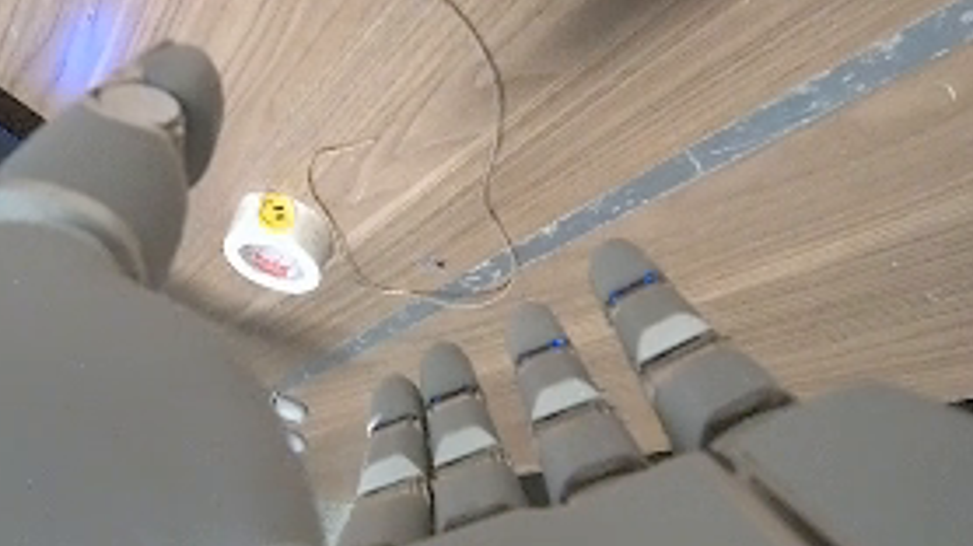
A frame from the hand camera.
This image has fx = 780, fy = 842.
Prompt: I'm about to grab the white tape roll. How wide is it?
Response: 6.5 cm

